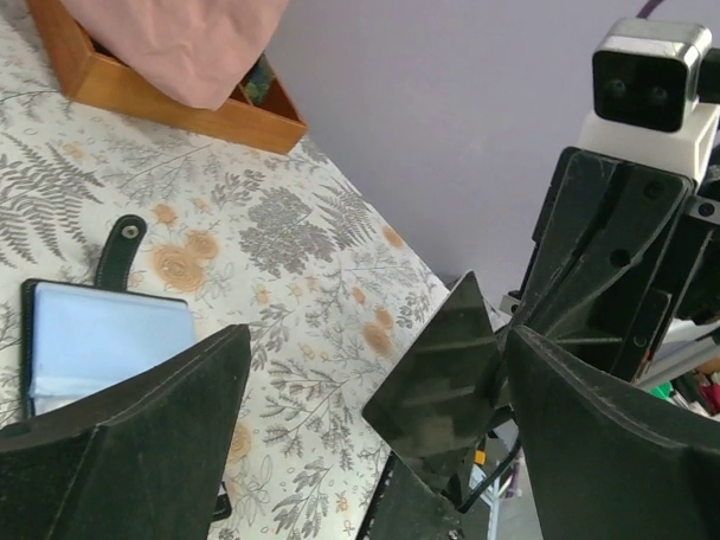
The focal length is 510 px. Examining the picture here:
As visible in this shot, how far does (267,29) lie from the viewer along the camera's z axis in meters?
0.484

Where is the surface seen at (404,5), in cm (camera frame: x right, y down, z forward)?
(5.9, -35.1, 66.8)

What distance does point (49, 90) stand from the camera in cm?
42.9

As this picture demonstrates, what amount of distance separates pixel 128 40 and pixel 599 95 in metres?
0.375

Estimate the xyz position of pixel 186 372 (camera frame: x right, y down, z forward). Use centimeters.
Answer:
(-3.5, 2.1, 10.6)

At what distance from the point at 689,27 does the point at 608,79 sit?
36mm

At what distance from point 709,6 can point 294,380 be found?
0.623 meters

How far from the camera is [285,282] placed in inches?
19.29

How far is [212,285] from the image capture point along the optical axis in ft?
1.383

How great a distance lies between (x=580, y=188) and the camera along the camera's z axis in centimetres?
22.6

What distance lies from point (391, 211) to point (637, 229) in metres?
0.581

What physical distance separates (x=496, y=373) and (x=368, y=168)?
0.609 m

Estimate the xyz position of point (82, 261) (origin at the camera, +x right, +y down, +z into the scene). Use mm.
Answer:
(-187, -6, 352)

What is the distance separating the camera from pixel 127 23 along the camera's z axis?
424mm

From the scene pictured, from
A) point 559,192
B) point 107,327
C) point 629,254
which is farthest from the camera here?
point 107,327

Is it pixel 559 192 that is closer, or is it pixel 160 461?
pixel 160 461

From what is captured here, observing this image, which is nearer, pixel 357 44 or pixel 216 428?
pixel 216 428

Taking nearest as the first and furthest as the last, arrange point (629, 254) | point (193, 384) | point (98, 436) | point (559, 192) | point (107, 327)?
1. point (98, 436)
2. point (193, 384)
3. point (629, 254)
4. point (559, 192)
5. point (107, 327)

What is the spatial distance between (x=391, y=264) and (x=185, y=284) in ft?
1.044

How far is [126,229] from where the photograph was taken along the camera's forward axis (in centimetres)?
34.9

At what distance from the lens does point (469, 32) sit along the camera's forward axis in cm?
65.7

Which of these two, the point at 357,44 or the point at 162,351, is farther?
the point at 357,44

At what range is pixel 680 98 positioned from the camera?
207mm
